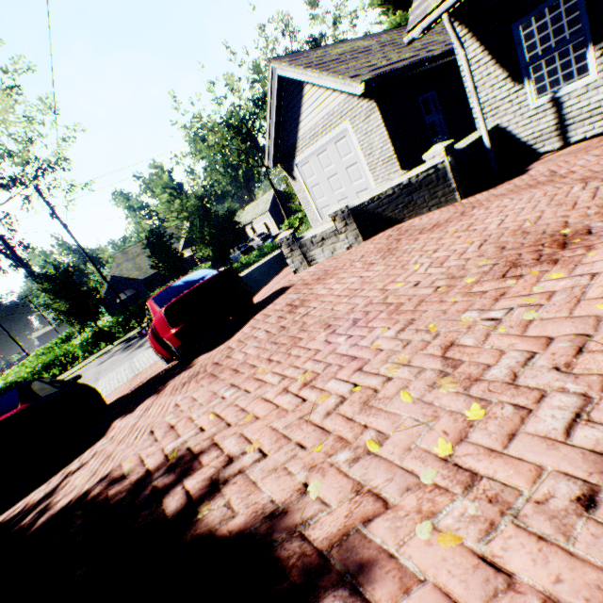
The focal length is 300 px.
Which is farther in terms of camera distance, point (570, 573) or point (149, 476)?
point (149, 476)

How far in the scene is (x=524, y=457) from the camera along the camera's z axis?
4.55 feet

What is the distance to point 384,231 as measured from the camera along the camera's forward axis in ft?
20.8

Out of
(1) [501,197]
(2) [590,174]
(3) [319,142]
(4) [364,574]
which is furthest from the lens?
(3) [319,142]

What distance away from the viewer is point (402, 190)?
6109 millimetres

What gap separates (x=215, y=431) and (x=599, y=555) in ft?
8.62

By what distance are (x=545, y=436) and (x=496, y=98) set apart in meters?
8.01

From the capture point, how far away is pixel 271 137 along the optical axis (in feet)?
38.3

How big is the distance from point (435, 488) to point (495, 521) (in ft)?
0.87

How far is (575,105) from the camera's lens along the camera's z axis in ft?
19.3

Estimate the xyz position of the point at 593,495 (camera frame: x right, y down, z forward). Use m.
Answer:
(1.12, 0.74, 1.16)

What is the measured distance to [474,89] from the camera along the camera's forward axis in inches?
235

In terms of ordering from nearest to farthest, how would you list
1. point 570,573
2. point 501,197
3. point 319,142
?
point 570,573, point 501,197, point 319,142

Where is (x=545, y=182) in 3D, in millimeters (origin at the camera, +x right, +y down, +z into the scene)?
(3938, -1927, 4875)

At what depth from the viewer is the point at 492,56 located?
6348 millimetres

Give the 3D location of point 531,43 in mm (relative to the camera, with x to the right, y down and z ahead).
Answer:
(4692, -5248, 6141)

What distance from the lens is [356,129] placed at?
9.52 meters

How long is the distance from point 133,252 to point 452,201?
136ft

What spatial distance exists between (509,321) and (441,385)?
2.44ft

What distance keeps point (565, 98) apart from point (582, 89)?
0.26 m

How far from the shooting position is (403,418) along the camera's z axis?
1.91 m

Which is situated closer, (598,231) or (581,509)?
(581,509)

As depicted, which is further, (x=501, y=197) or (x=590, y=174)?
(x=501, y=197)
